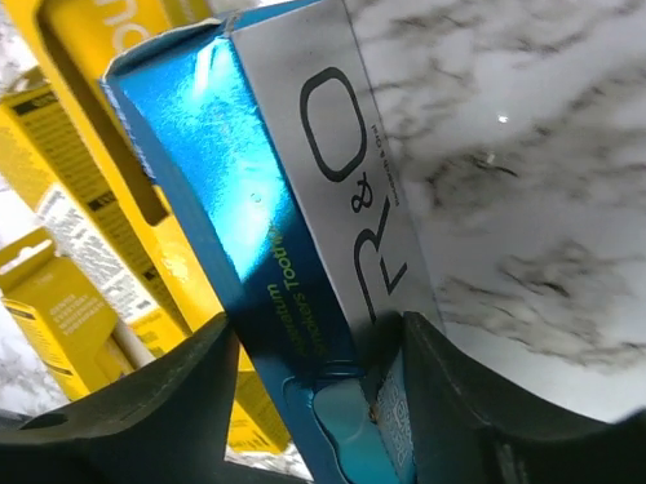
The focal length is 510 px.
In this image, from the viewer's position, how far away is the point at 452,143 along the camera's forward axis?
0.130 metres

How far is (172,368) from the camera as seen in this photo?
0.100m

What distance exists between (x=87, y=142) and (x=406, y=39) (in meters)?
0.091

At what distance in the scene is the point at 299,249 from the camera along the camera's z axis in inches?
4.29

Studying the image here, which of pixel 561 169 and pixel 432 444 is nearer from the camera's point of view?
pixel 432 444

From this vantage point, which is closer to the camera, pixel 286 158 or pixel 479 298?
pixel 286 158

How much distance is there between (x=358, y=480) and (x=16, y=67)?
203 millimetres

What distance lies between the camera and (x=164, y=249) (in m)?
0.149

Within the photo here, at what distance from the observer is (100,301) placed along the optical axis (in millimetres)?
263

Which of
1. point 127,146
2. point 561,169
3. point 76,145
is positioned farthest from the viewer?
point 76,145

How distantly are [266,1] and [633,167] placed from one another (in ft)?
0.326

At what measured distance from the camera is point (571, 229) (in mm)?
125

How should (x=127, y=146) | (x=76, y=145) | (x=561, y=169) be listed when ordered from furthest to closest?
(x=76, y=145) > (x=127, y=146) > (x=561, y=169)

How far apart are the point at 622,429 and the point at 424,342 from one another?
0.079m

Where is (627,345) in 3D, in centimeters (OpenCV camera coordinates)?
(8.3, 2.8, 13.4)

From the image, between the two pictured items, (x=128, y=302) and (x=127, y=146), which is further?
(x=128, y=302)

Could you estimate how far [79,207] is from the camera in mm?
173

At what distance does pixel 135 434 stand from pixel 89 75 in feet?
0.342

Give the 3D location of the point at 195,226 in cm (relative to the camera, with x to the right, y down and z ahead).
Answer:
(-2.9, -0.3, 11.6)

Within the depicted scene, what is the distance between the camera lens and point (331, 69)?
4.61 inches

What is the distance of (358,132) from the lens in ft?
0.411

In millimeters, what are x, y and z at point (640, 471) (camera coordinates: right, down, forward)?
(21, 15, 32)

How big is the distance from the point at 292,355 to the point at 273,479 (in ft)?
0.699
